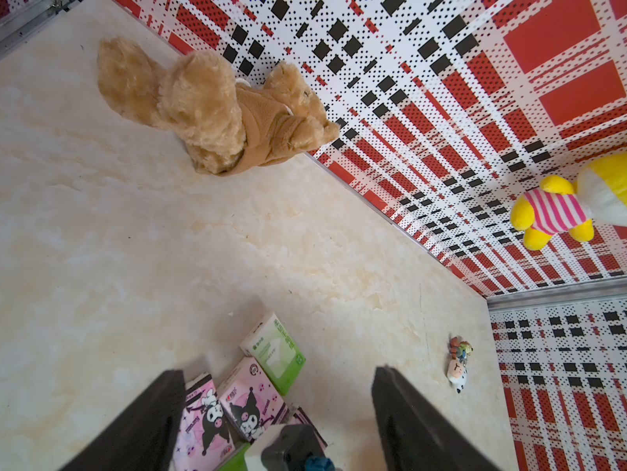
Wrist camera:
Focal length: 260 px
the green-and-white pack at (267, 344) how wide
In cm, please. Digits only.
4.9
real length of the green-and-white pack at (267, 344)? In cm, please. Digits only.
7.7
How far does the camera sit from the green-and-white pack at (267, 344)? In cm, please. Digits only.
31.3
